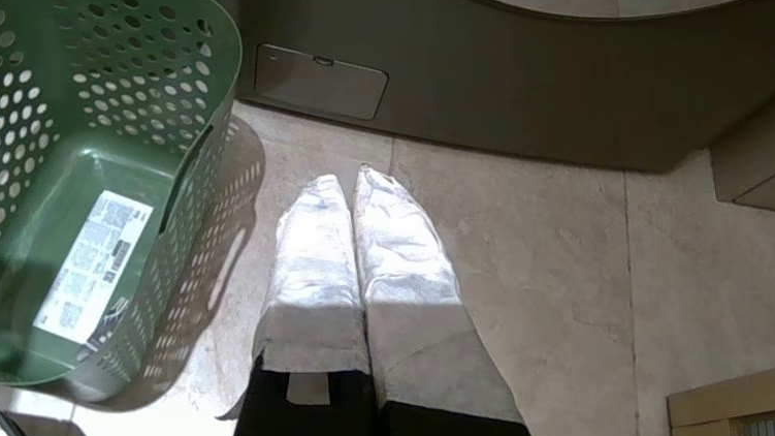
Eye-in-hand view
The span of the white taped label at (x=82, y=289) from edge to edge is 72mm.
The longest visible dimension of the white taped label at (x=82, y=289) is 191mm.
